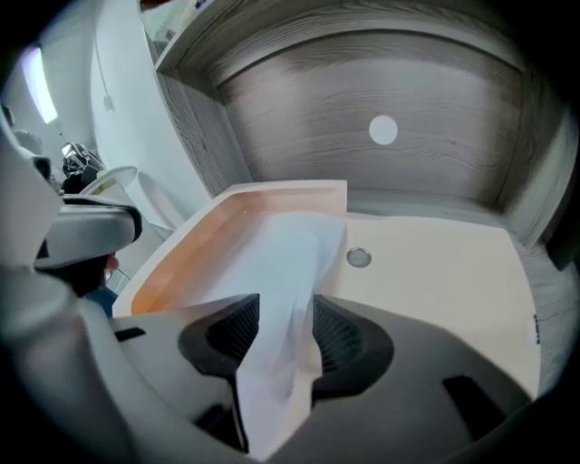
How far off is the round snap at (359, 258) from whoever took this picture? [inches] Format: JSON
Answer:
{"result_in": 5.9}
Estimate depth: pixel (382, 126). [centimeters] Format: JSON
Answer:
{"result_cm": 16.7}
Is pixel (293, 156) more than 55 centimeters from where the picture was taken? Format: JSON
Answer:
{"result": false}
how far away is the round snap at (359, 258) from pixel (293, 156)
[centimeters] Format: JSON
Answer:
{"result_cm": 23.7}
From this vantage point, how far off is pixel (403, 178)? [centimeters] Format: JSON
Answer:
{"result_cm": 20.6}
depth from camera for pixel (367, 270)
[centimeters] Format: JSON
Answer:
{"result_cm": 13.8}
